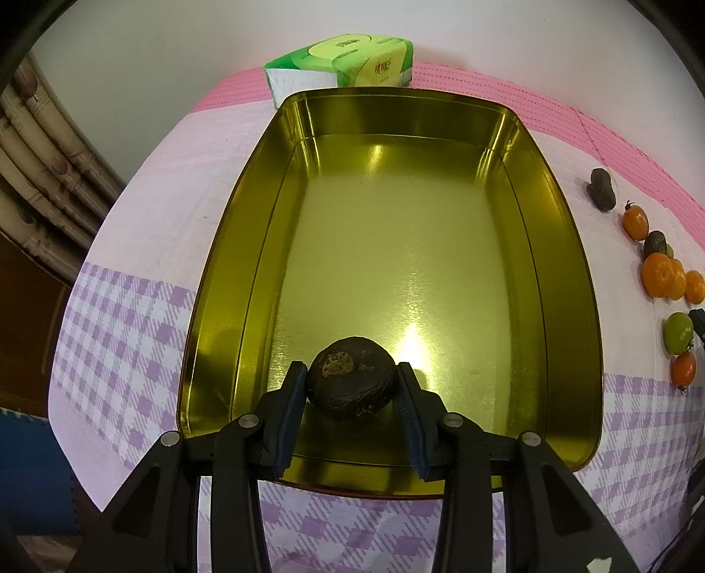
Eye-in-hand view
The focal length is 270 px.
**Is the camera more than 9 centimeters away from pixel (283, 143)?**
Yes

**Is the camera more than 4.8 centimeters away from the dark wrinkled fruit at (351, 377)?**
Yes

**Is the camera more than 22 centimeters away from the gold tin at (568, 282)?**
No

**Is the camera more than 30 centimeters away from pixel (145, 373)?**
No

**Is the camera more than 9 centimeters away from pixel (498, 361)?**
Yes

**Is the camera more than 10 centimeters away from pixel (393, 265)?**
Yes

